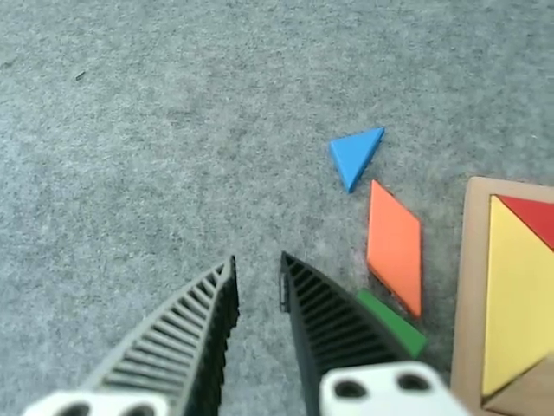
Q: Let me check the distance from pixel (351,179) to the orange parallelogram at (395,244).
A. 3.9 inches
B. 2.6 inches
C. 5.8 inches
D. 1.7 inches
A: D
Q: Tell me how far into the scene the orange parallelogram at (395,244) sits, measured from the camera.
A. 27.6 inches
B. 14.5 inches
C. 4.0 inches
D. 7.6 inches
A: D
Q: How far from the camera would you say pixel (278,187) is?
A. 9.0 inches
B. 16.3 inches
A: A
Q: For the log: distance between pixel (21,276) and pixel (351,131)?
A. 5.3 inches
B. 8.2 inches
A: B
Q: Camera-to-pixel (551,322) range?
A. 10.3 inches
B. 6.7 inches
A: B
